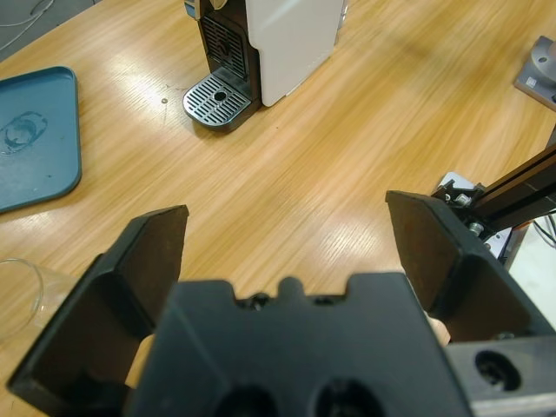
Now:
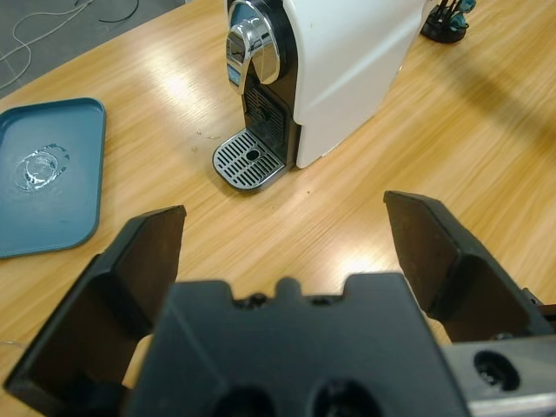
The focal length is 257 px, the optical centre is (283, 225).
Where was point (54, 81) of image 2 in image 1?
[24, 58]
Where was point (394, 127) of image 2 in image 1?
[350, 65]
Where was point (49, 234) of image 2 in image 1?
[35, 188]
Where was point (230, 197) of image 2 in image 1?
[204, 139]
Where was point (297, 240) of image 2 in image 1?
[271, 169]
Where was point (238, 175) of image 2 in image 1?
[208, 115]
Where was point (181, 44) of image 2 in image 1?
[141, 12]
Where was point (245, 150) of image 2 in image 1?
[212, 93]
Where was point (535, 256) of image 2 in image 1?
[487, 160]
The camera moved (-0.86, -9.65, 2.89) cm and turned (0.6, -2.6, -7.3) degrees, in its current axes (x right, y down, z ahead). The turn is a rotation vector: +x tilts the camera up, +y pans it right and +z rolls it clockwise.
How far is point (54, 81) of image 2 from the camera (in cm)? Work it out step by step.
In image 1: (24, 58)
Lens distortion: too large to triangulate
Depth by eye ≈ 40.9 cm
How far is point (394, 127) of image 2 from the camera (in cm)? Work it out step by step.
In image 1: (350, 65)
Lens distortion: small
Without the rotation = (350, 65) rotated by (-0.6, 2.6, 7.3) degrees = (382, 77)
Disparity in y = 77 − 127 = -50 px
Pixels from centre = 77 − 225 = -148 px
Depth = (focal length × move down − pixels from centre × move ahead) ÷ disparity = (257 × (-9.65) − (-148) × 2.89) ÷ (-50) = (-2480.05 − (-427.72)) ÷ (-50) = -2052.33 ÷ (-50) = 41.0 cm
